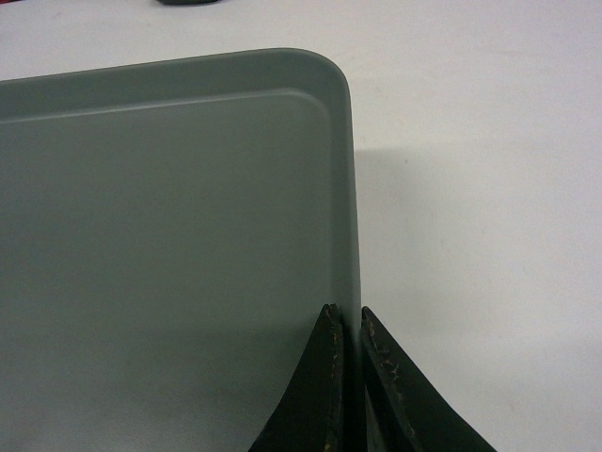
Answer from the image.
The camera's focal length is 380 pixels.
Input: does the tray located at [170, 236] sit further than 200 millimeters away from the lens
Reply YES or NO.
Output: NO
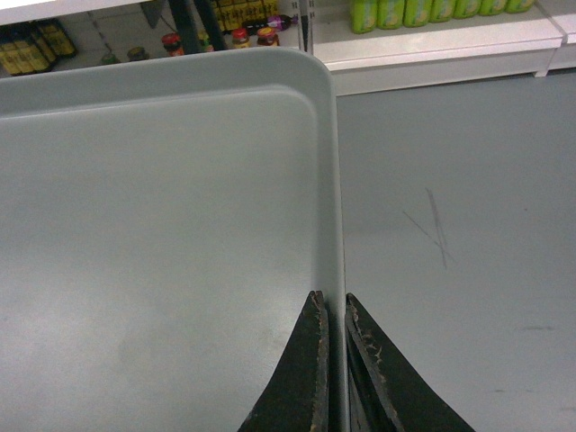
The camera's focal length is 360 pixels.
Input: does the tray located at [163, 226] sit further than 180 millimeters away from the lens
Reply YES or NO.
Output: NO
